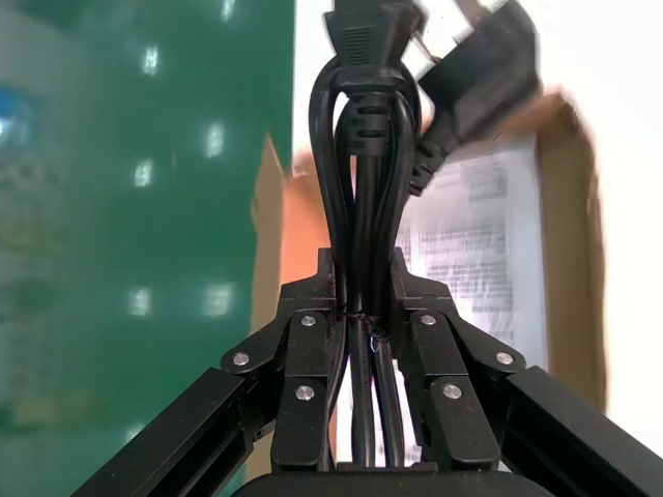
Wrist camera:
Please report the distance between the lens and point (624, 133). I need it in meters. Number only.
0.214
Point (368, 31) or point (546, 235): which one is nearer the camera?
point (368, 31)
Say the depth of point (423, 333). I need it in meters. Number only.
0.113
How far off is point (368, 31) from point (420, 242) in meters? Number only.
0.180
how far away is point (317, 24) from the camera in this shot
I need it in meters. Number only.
0.346
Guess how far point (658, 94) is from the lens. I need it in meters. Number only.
0.206
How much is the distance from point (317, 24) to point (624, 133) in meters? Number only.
0.232
